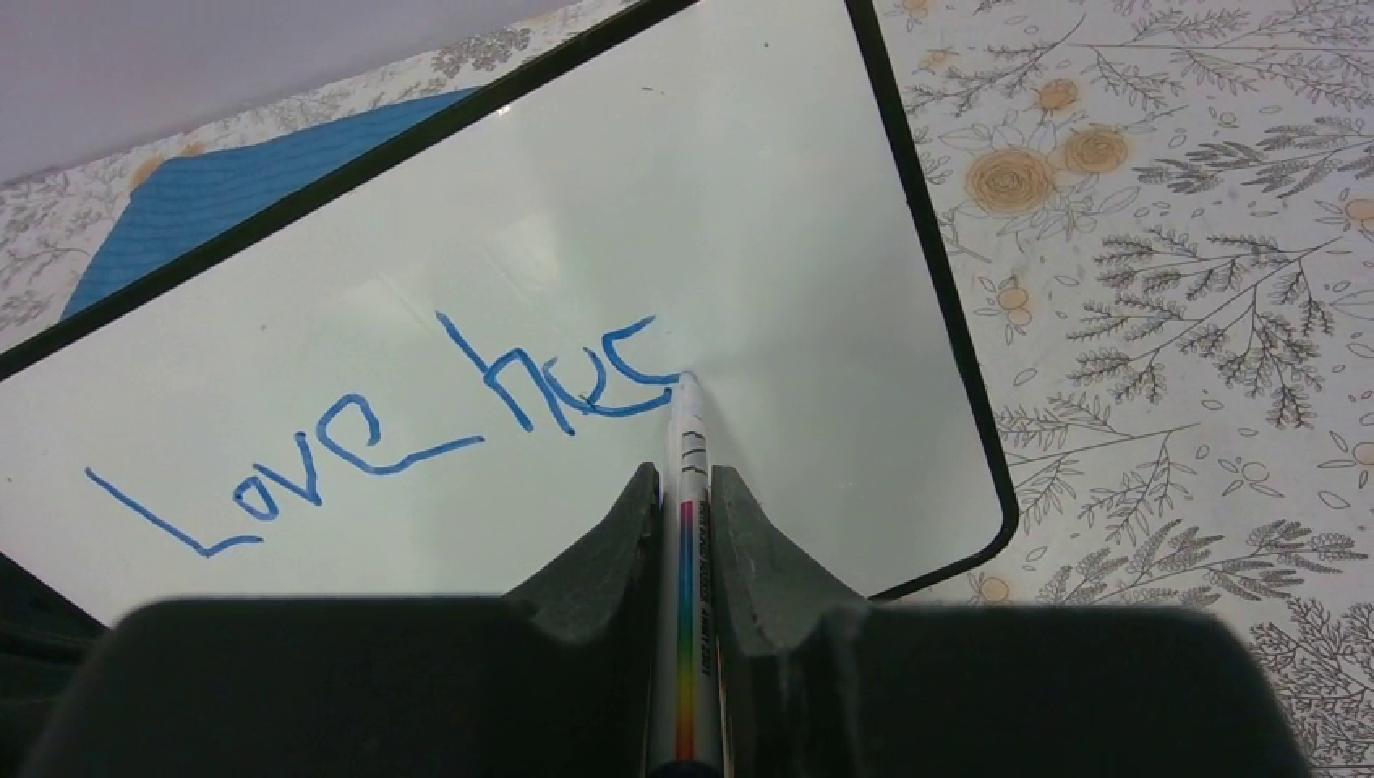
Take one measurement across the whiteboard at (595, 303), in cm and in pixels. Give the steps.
Actual size ≈ 23.8 cm
Opposite edges: (71, 324), (936, 291)
Apparent size = √((936 − 71)² + (324 − 291)²) = 866 px
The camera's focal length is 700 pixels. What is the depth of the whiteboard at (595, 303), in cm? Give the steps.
Distance from the camera = focal length × actual size ÷ apparent size = 700 × 23.8 ÷ 866 = 19.2 cm
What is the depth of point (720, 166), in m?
0.174
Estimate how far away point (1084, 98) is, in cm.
34.4
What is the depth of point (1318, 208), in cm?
29.2
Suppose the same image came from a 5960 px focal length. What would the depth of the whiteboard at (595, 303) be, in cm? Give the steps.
Distance from the camera = focal length × actual size ÷ apparent size = 5960 × 23.8 ÷ 866 = 163.8 cm
